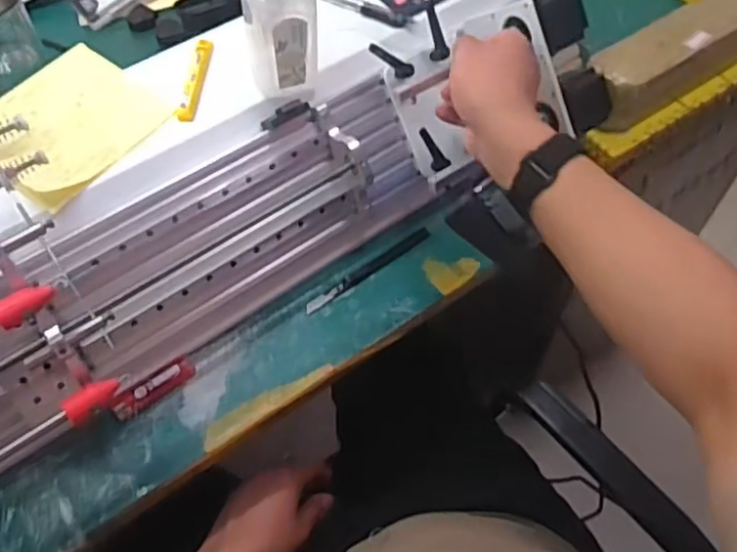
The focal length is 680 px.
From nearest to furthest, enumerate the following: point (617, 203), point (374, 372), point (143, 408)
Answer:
point (617, 203), point (143, 408), point (374, 372)

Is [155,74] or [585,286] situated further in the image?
[155,74]

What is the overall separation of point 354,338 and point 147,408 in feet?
0.65

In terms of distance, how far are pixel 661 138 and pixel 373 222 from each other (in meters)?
0.31

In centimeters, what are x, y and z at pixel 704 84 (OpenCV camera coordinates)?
(35.8, -20.4, 72.6)

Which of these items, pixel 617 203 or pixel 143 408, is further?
pixel 143 408

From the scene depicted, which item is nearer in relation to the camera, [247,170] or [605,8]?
[247,170]

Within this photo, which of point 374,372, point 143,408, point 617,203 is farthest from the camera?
point 374,372

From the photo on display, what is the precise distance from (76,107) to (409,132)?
31.4cm

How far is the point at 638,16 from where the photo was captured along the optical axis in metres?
0.91

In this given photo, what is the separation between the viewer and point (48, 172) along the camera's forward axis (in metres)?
0.57

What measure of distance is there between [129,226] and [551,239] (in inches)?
13.58

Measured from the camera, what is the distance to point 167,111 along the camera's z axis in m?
0.63

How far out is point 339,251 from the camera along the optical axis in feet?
2.26

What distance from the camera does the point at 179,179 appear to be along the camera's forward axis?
601 mm

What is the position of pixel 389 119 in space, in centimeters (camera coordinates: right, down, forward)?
(2.1, -15.6, 68.0)

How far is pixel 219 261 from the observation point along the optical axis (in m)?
0.61

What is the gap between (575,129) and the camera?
64.4 centimetres

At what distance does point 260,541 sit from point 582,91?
516 millimetres

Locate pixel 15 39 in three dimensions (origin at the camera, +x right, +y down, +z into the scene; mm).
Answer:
(-391, -262, 752)

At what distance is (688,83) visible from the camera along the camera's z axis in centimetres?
70.8

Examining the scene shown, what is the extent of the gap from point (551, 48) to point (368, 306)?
0.29 meters

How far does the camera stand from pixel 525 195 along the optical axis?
493 millimetres
